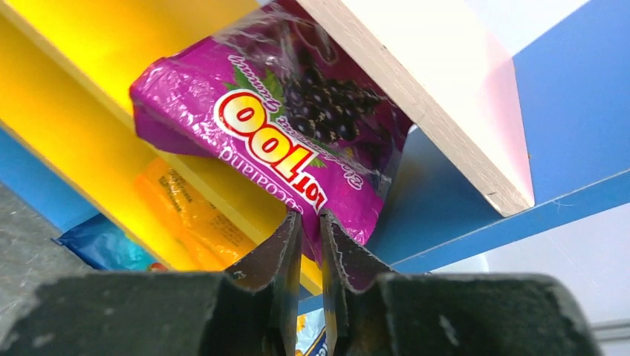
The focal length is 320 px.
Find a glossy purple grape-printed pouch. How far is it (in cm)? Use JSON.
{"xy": [261, 100], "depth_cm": 15.0}
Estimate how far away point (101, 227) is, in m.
0.354
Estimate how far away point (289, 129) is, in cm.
15.3
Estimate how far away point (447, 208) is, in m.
0.166
